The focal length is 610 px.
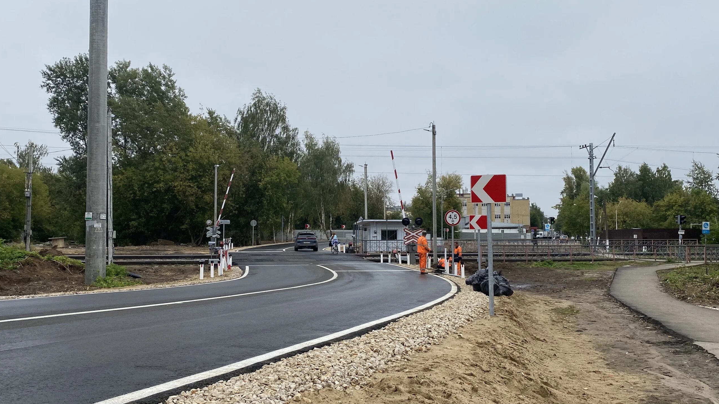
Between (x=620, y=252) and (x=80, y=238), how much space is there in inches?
2167

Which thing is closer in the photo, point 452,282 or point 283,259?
point 452,282

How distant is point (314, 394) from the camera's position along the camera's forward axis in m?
5.39

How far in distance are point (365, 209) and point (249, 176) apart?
13499 millimetres

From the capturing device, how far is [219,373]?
5946mm

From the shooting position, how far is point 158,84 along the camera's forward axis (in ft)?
217

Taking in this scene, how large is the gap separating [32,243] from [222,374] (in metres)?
65.3

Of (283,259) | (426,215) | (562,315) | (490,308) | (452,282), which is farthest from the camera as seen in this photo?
(426,215)

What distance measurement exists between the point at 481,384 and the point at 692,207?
83.2m

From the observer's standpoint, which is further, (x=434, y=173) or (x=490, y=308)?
(x=434, y=173)

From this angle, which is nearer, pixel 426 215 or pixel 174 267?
pixel 174 267

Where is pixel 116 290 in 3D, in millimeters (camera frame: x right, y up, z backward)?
(-6421, -2342, -16332)

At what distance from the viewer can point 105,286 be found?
17.8 metres

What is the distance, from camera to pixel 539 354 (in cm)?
986

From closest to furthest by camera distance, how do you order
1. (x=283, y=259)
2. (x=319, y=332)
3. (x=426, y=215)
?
(x=319, y=332), (x=283, y=259), (x=426, y=215)

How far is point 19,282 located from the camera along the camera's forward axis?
58.6ft

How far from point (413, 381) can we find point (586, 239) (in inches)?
2239

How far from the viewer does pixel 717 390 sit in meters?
7.63

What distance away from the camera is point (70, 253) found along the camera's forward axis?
1556 inches

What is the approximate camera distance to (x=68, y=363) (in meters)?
6.32

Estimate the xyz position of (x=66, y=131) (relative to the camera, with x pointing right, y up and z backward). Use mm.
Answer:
(-29640, 7130, -62608)

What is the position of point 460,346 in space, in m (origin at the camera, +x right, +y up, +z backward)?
(1.38, -1.97, -8.36)

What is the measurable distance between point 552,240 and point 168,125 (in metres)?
38.6
